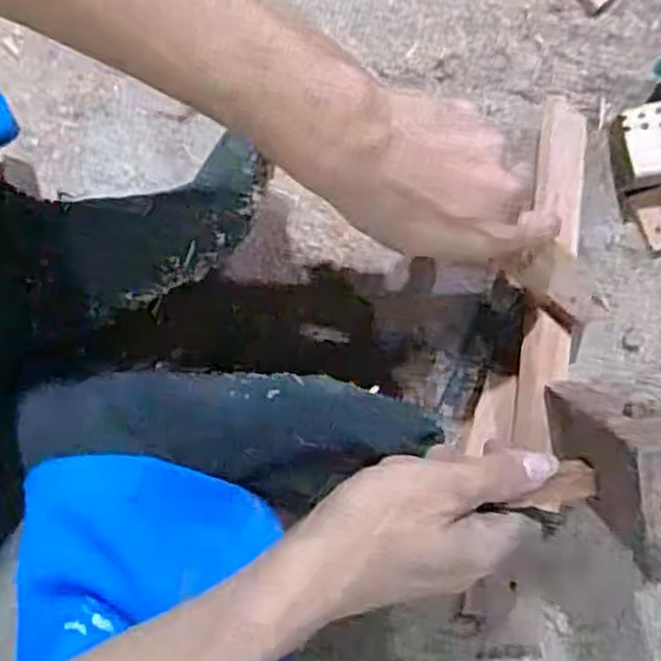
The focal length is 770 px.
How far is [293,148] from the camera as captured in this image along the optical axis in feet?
1.091

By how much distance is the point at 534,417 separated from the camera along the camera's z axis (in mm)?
458

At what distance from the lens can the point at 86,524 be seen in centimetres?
39.0

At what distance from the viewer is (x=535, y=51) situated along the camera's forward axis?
1.721 feet

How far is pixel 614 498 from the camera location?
0.382 m

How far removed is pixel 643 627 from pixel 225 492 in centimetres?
27.9

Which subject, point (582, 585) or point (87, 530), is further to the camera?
point (582, 585)

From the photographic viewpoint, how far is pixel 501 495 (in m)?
0.370

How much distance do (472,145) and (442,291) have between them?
0.529 ft

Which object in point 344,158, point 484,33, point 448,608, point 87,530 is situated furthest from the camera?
point 484,33

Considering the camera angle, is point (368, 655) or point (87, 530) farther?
point (368, 655)

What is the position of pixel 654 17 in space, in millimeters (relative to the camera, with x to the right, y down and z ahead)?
(231, -223, 533)

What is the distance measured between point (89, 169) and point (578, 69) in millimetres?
345

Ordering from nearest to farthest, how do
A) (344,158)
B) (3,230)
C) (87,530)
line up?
1. (344,158)
2. (87,530)
3. (3,230)

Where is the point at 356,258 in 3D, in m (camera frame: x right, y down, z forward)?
(0.017, -0.048, 0.514)

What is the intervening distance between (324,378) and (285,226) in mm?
121

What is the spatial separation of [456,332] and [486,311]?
0.024 metres

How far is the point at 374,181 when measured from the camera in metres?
0.344

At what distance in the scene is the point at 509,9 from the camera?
530 mm

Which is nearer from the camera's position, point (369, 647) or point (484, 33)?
point (369, 647)

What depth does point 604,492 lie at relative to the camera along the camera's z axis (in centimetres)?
38.4

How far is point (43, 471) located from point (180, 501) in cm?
7.0

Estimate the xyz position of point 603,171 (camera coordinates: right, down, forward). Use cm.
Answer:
(18.3, -10.7, 50.7)
